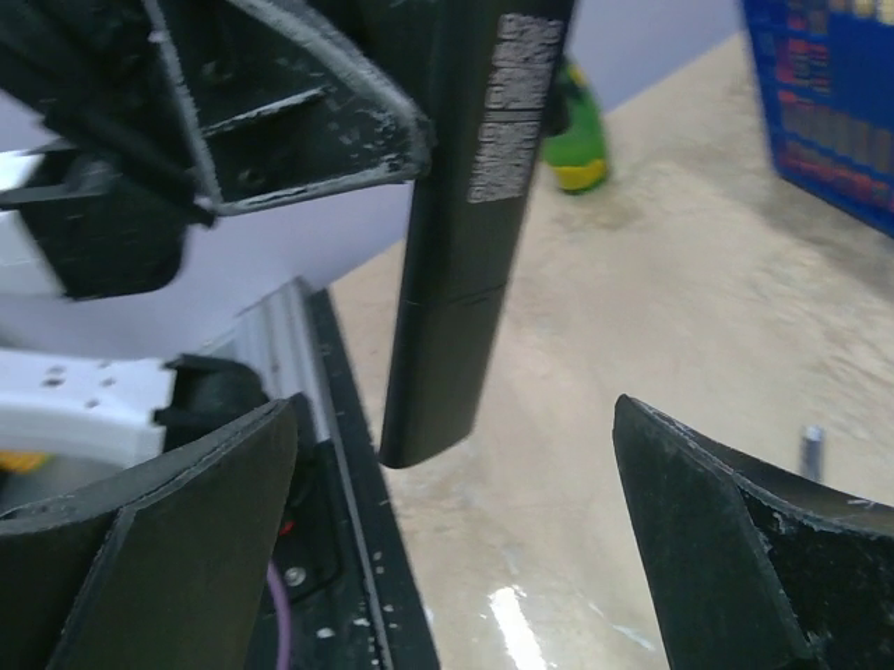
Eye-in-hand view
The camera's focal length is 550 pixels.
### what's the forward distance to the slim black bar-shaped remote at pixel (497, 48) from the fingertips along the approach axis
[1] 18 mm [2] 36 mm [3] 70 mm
2

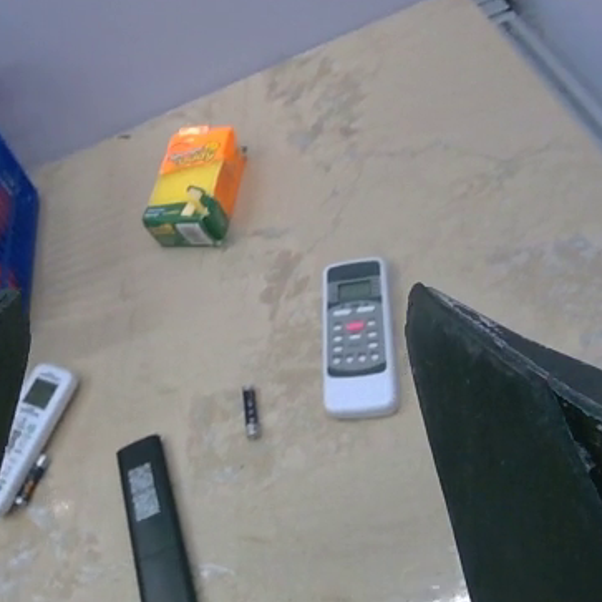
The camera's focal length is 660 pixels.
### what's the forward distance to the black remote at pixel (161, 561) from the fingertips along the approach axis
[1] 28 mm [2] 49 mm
1

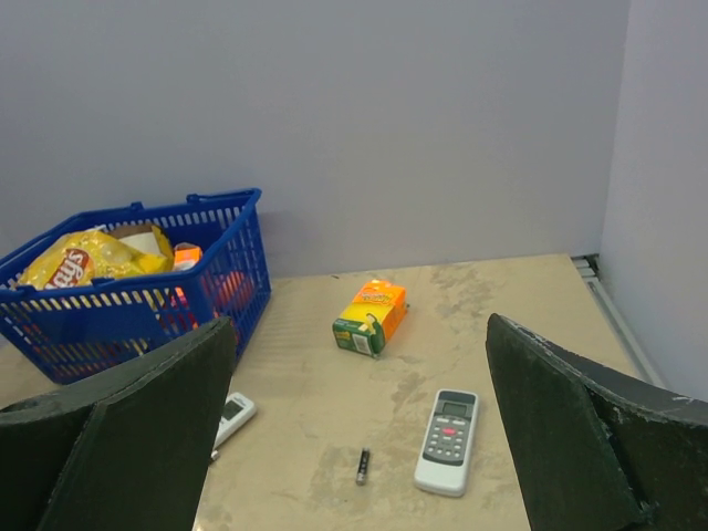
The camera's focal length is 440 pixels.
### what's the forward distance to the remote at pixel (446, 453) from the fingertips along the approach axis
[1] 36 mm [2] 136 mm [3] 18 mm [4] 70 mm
4

